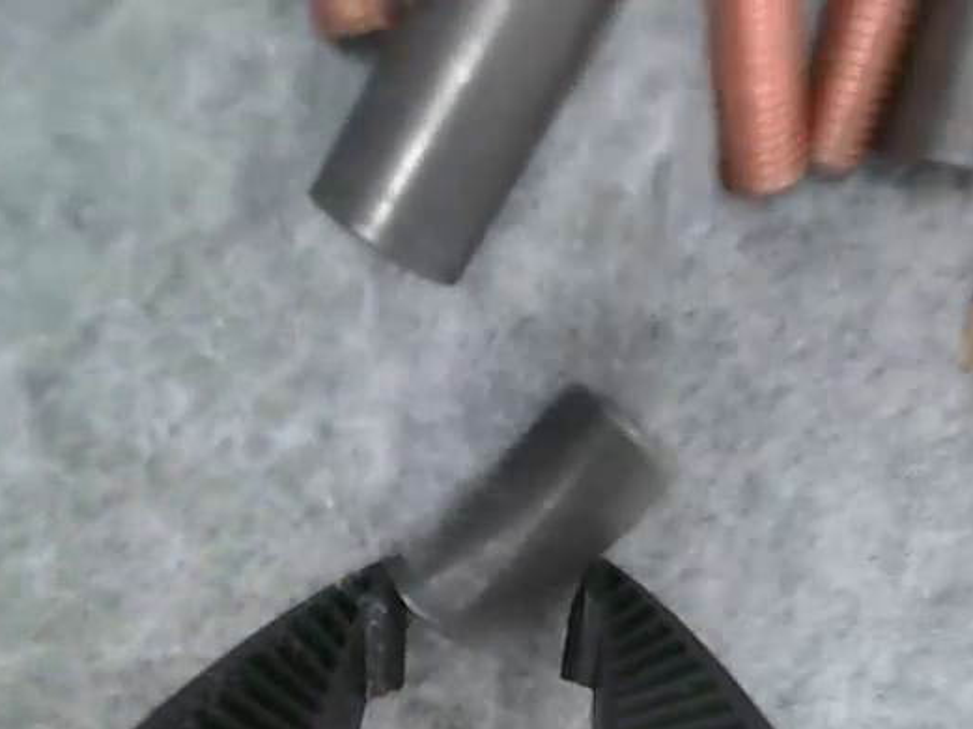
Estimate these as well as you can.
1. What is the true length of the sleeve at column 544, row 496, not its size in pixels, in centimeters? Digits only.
3.5
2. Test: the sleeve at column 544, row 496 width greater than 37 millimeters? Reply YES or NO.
NO
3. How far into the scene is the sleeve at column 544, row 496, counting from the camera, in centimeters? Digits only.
10.3
